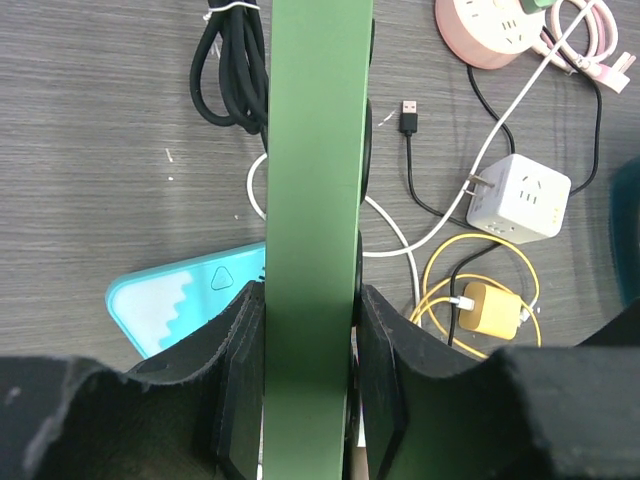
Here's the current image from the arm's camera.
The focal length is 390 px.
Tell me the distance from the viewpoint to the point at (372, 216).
33.9 cm
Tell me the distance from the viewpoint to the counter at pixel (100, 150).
28.0 cm
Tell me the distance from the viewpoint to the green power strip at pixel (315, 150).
11.3 cm
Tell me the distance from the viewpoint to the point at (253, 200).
30.9 cm
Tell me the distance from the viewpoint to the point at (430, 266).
35.1 cm
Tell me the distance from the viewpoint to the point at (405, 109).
34.9 cm
